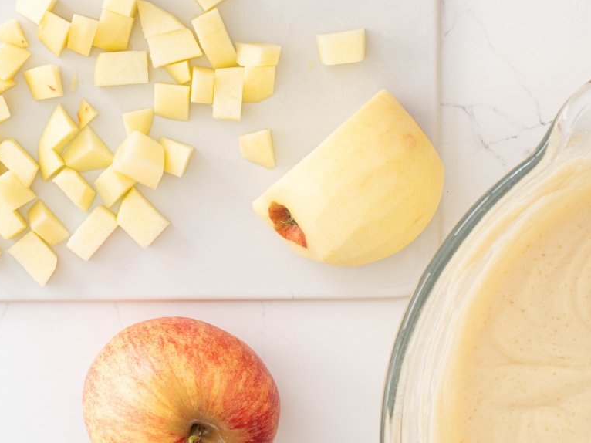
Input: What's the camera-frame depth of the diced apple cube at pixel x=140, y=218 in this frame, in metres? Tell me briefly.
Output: Approximately 0.492 m.
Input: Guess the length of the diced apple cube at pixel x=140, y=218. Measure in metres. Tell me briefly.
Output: My estimate is 0.023 m.
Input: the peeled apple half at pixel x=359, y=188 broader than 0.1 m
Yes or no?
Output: no
